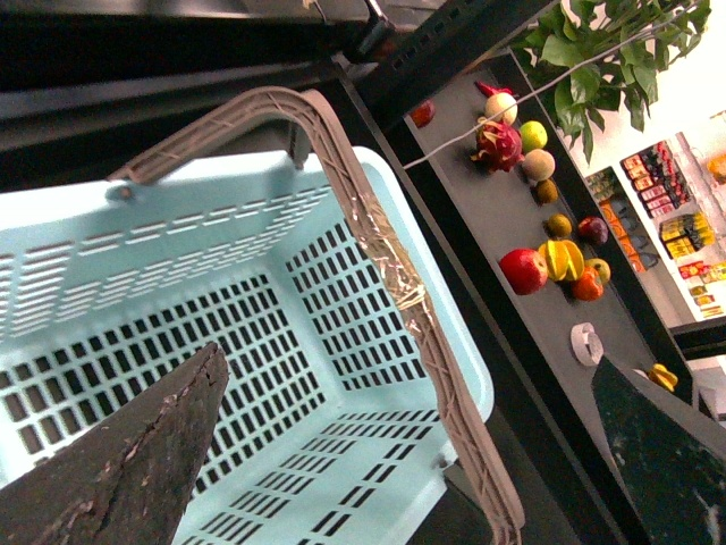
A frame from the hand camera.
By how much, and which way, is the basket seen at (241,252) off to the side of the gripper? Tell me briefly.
From here, 13.9 cm to the left.

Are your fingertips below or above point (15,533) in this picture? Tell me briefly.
The fingertips appear above point (15,533) in the picture.

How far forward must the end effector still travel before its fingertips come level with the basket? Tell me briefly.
Roughly 35.7 cm.

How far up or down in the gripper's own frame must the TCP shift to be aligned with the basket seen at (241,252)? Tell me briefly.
It's 14.9 cm down.

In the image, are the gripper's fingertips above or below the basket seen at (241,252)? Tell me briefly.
In the image, the gripper's fingertips are below the basket seen at (241,252).

